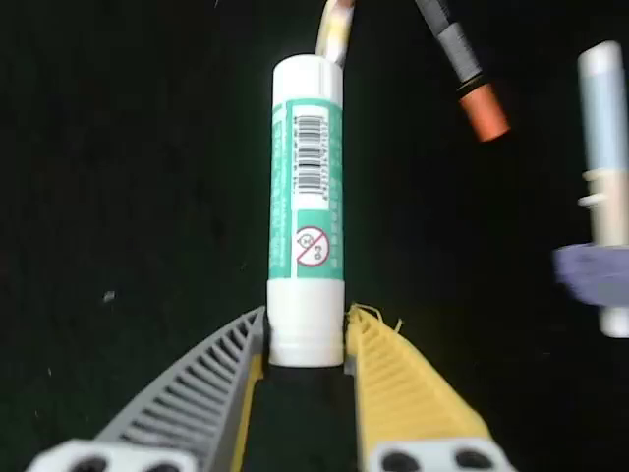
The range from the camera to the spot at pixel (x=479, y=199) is 231 millimeters.
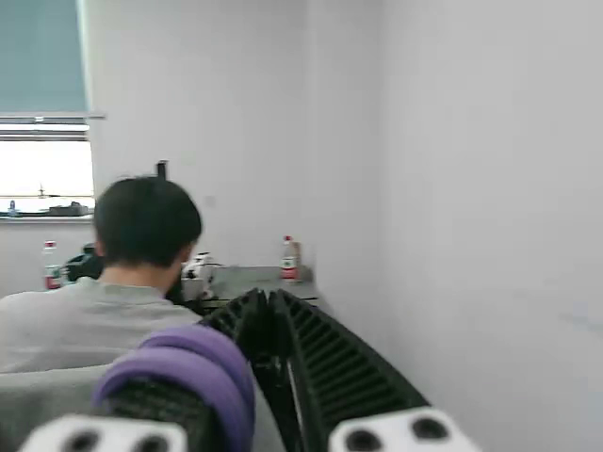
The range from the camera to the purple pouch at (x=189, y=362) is 92 millimeters.
